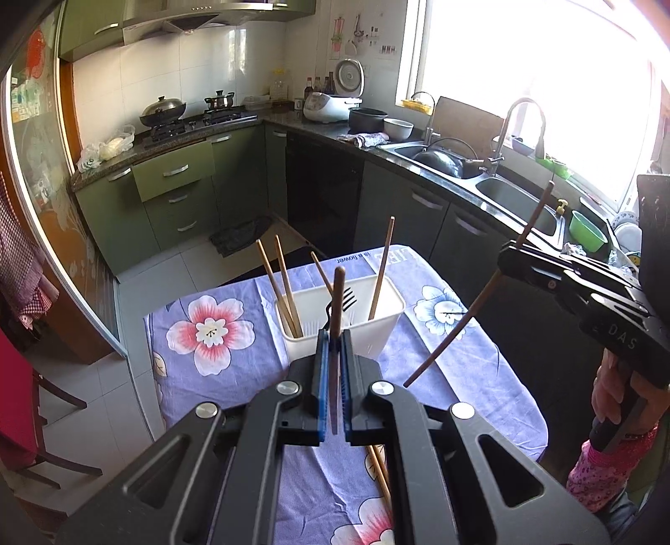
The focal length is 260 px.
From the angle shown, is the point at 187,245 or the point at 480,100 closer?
the point at 480,100

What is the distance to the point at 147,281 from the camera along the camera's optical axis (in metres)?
1.389

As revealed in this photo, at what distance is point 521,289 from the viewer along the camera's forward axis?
65.1 cm

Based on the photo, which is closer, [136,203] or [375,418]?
[375,418]

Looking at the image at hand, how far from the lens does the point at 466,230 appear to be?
0.748 metres

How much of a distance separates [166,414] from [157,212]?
140.9 centimetres

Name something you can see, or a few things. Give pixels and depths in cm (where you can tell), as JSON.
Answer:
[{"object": "slotted white plastic utensil holder", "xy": [387, 325], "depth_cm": 29.7}, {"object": "chopstick", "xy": [336, 310]}]

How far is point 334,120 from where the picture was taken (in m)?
1.247

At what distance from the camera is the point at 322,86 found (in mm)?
1466

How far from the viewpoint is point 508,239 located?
0.636 m

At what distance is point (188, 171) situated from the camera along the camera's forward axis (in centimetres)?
119.0

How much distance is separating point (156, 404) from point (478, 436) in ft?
4.322

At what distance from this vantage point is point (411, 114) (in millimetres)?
1224

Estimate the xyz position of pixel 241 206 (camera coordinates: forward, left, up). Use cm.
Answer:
(171.2, 64.7, 48.6)

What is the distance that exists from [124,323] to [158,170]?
0.902 meters

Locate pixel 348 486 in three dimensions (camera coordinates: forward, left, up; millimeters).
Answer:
(259, -21, -283)

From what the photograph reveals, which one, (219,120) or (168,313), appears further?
(219,120)

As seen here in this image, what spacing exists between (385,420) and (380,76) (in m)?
1.729
